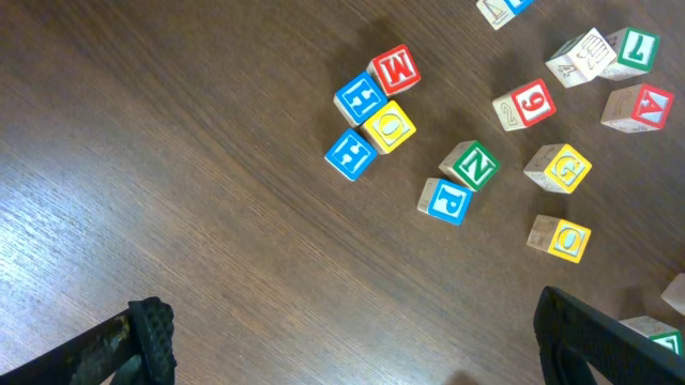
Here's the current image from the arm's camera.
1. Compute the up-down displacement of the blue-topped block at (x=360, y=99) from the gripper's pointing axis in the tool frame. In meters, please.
up 0.019 m
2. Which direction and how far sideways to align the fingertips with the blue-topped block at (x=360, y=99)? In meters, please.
right 0.013 m
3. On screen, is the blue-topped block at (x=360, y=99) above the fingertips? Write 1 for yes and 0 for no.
1
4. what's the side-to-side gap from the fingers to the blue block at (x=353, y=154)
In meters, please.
right 0.008 m
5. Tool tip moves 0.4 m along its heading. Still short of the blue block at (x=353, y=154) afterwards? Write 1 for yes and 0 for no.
0
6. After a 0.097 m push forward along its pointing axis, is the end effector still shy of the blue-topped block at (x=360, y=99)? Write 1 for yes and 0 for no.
1
